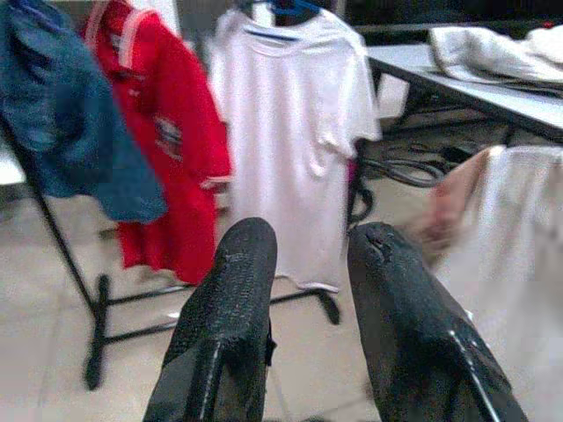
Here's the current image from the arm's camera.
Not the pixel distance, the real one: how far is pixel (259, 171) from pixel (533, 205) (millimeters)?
656
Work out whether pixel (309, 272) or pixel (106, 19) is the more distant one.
pixel (309, 272)
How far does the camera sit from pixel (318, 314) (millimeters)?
1047
